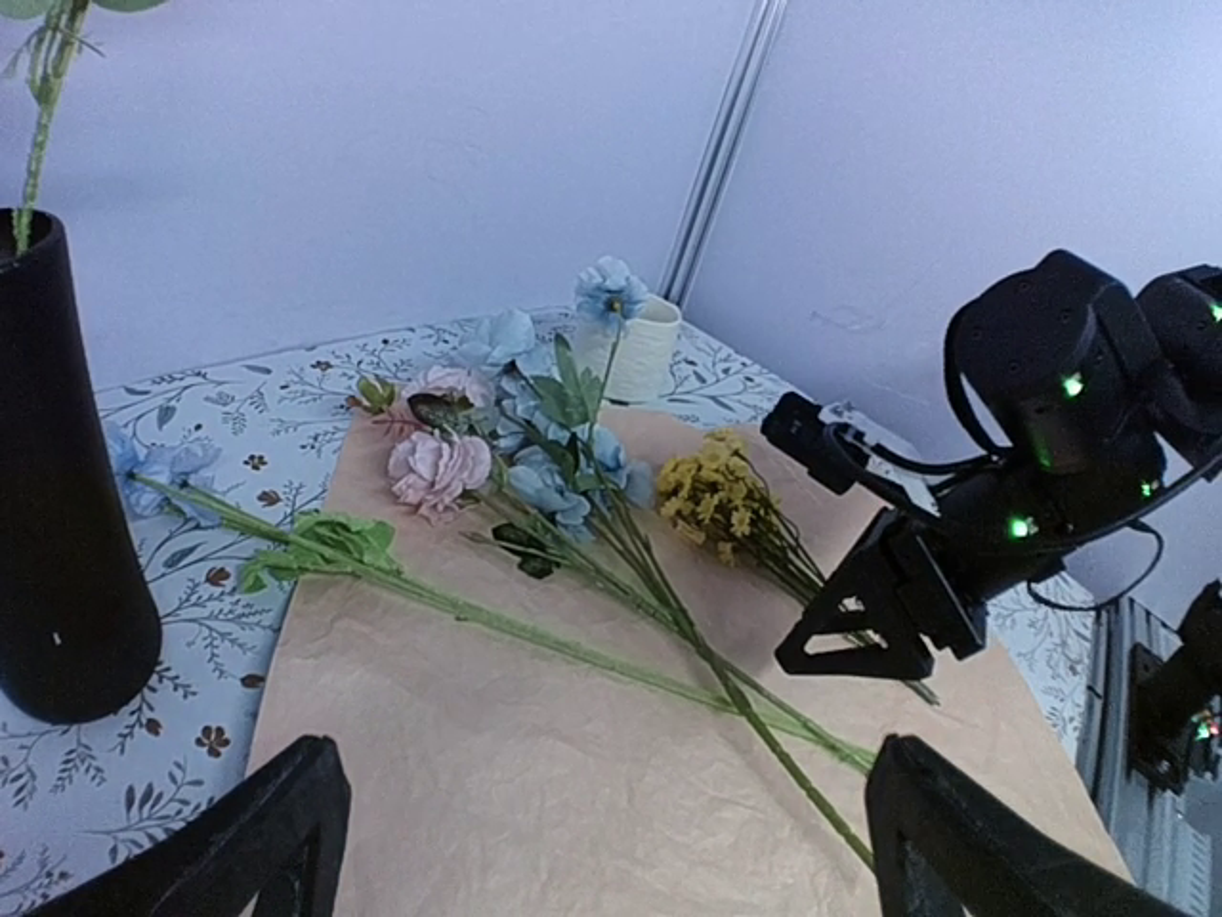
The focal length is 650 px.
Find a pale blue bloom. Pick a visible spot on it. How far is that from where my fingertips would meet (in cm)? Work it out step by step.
Where the fingertips would meet: pixel (607, 779), depth ≈ 9.4 cm
Pale blue bloom: pixel (613, 295), depth ≈ 50.5 cm
Forward = object depth - fingertip depth = 50.5 - 9.4 = 41.1 cm
Right of the fingertips ≈ 0.6 cm
Down from the fingertips ≈ -17.4 cm
Total distance = sqrt(forward^2 + right^2 + down^2) = sqrt(41.1^2 + 0.6^2 + (-17.4)^2) = 44.6 cm
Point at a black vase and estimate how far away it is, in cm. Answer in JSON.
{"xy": [79, 612], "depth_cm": 19.4}
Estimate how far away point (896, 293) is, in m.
0.721
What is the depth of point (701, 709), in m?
0.343
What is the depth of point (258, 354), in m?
0.511
